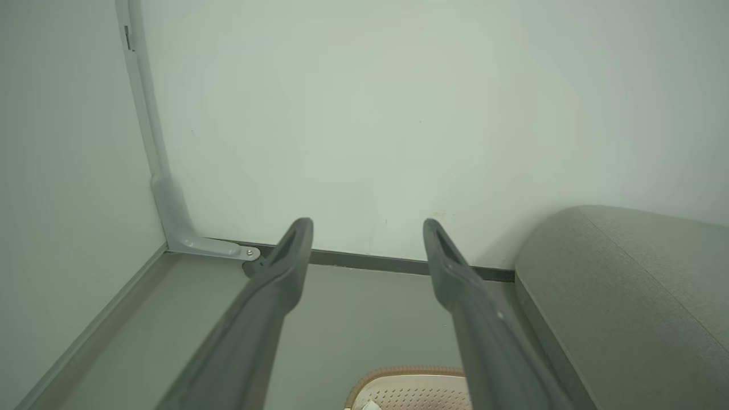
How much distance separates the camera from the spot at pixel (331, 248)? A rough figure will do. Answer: approximately 29 inches
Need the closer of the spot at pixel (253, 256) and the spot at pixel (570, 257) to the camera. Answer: the spot at pixel (570, 257)
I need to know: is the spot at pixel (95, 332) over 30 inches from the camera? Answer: no
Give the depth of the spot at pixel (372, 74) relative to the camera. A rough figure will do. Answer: approximately 20 inches
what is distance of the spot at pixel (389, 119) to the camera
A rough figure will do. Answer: approximately 22 inches
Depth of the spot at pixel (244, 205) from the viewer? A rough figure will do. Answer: approximately 26 inches
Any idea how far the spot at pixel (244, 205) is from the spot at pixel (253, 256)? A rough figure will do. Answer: approximately 5 inches
